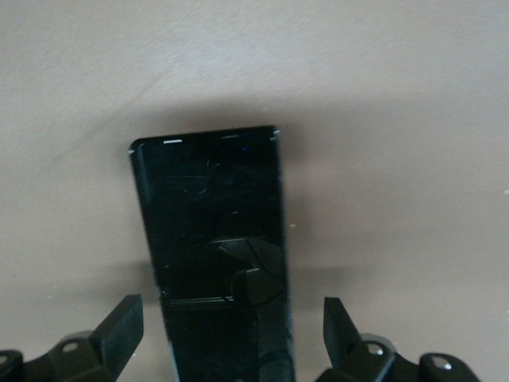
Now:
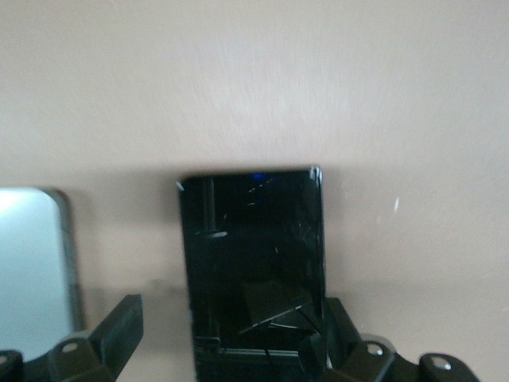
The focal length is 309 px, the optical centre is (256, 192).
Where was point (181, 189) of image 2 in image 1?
moved
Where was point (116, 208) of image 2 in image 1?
out of view
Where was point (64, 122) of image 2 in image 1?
out of view
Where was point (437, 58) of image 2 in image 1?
out of view
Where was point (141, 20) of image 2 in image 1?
out of view
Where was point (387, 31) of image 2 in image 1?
out of view
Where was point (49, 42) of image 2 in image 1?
out of view
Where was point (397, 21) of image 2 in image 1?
out of view
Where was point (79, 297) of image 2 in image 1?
out of view
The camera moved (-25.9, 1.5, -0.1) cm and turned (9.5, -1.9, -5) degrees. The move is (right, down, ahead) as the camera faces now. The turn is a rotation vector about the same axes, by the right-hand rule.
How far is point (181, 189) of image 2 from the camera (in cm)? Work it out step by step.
Same point in image 1: it moved, so can't triangulate
Estimated depth ≈ 15.7 cm
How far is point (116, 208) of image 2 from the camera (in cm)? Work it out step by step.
Same point in image 1: out of view, so can't triangulate
Estimated depth ≈ 16.9 cm
